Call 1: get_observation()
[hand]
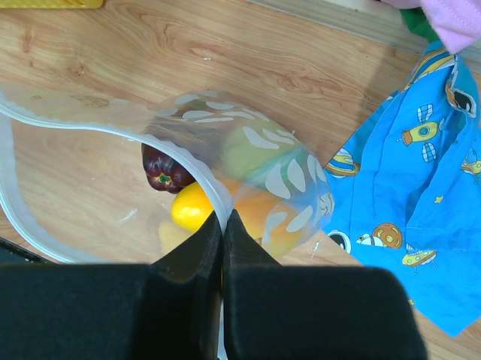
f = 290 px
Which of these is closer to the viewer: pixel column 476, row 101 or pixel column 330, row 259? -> Pixel column 476, row 101.
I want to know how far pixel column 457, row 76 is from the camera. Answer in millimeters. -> 311 mm.
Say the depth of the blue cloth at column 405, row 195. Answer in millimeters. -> 362 mm.
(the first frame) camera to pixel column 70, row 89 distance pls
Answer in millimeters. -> 411 mm.
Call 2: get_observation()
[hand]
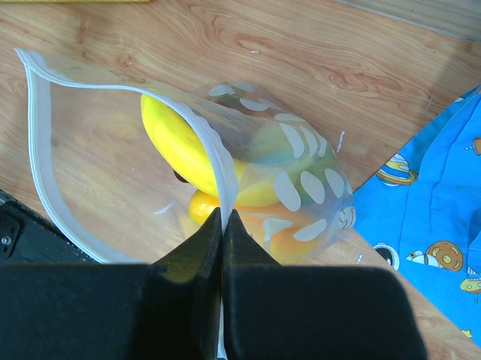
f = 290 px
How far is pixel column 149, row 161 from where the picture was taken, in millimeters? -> 410 mm.
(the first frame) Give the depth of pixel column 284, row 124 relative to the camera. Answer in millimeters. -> 381 mm.
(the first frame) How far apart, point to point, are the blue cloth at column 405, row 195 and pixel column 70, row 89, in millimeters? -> 473 mm.
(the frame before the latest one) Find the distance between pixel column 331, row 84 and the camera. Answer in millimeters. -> 372 mm.
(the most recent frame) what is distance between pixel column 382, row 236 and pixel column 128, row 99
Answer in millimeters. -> 381 mm.
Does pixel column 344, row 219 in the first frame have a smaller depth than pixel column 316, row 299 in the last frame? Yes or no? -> No.
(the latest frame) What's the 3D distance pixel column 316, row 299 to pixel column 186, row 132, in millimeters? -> 187 mm.
